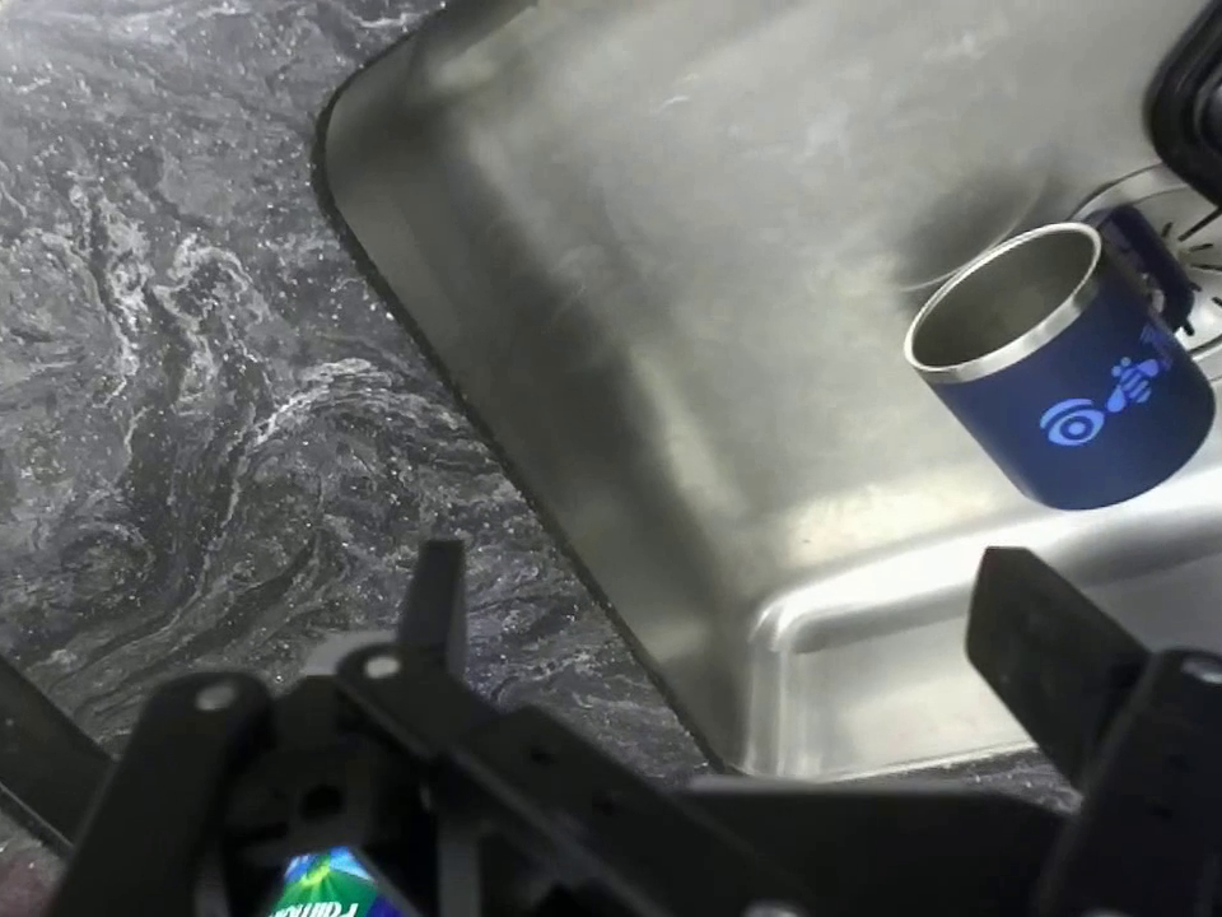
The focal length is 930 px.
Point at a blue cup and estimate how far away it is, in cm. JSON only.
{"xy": [1045, 354], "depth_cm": 38.5}
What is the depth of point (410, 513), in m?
0.439
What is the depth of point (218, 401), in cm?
42.3
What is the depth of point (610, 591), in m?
0.461
